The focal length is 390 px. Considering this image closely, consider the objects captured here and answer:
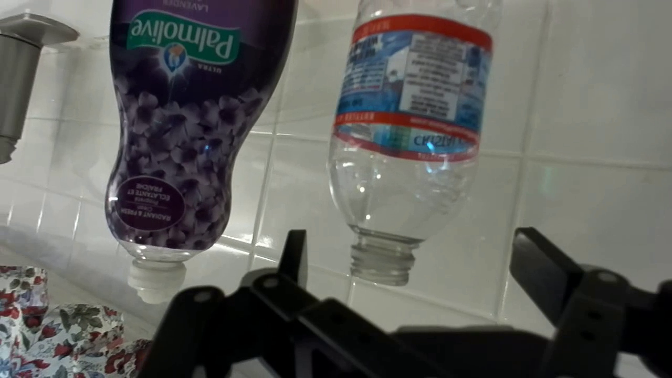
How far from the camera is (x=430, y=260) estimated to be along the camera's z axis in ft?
0.918

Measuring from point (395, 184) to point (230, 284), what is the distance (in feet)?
0.931

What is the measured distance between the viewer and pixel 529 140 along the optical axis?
0.254 metres

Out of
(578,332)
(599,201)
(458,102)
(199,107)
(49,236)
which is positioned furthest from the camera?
(49,236)

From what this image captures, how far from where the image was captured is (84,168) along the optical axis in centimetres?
55.2

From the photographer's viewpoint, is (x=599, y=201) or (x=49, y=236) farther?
(x=49, y=236)

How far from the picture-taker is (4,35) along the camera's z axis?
21.97 inches

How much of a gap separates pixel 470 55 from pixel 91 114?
1.939 feet

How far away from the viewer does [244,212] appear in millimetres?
383

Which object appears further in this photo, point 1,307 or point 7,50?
point 7,50

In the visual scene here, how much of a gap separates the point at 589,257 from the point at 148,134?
0.260m

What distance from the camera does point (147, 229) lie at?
7.92 inches

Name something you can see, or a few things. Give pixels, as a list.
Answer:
- water bottle (410, 126)

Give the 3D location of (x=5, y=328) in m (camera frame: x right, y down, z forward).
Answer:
(-0.331, 0.136, 0.383)

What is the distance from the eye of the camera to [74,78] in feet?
1.971

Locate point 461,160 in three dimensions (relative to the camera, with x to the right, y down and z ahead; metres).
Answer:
(0.046, -0.012, 0.143)

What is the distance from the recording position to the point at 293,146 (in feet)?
1.184

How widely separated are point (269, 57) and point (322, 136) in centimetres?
13.3
